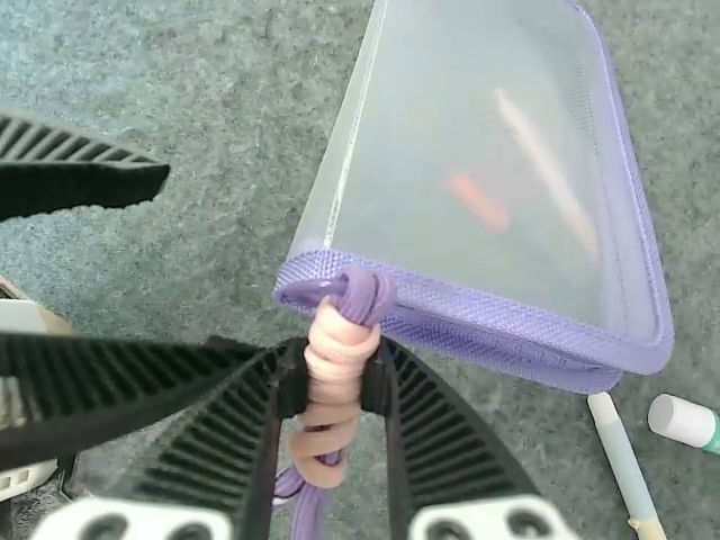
- Which of the spot at (293, 295) and the spot at (230, 272) is at the front, depth-wise?
= spot at (293, 295)
- I need to know which of the spot at (497, 311) and the spot at (233, 278) is farther from the camera.
= spot at (233, 278)
- hey which is further back, the spot at (659, 404) or the spot at (421, 439)
= spot at (659, 404)
- What's the z-distance of the spot at (156, 387) from the camera? Report lengths in mm. Digits only.
= 116
